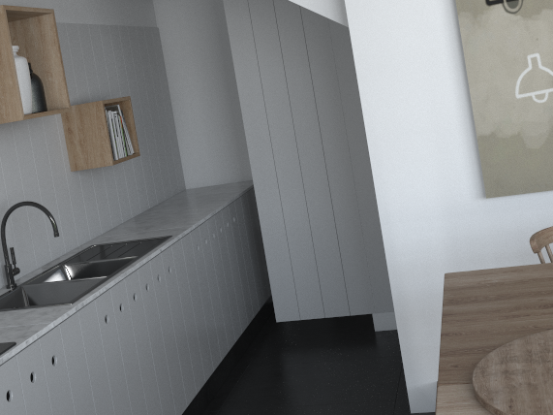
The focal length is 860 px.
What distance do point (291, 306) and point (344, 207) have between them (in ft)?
2.31

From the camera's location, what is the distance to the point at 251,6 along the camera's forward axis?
5029 mm

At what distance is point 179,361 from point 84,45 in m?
1.90

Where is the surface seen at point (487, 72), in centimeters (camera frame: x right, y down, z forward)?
(88, -57, 361)

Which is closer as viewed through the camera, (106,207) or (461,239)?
(461,239)

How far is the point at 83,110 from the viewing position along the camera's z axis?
4401 millimetres

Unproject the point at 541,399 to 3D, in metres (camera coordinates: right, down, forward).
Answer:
(0.51, 0.36, 1.72)

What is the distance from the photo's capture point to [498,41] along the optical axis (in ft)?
11.7

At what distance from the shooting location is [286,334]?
5.46 metres

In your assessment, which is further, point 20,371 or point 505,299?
point 20,371

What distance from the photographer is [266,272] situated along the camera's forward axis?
595 centimetres

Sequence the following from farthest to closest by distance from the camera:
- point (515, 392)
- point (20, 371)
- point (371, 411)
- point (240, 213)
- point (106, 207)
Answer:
point (240, 213) → point (106, 207) → point (371, 411) → point (20, 371) → point (515, 392)

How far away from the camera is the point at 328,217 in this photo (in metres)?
5.17

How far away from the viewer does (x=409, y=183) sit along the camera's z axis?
3.83m

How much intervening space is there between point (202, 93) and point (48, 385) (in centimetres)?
347

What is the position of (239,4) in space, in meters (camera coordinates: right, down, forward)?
(-0.22, -1.22, 5.04)

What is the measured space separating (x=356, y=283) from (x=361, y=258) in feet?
0.51

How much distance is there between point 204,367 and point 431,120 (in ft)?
5.71

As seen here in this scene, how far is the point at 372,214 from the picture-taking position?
16.8 ft

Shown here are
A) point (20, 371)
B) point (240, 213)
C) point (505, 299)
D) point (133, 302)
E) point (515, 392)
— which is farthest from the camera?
point (240, 213)

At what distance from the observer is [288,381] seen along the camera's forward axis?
465 centimetres

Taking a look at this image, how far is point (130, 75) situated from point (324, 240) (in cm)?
164
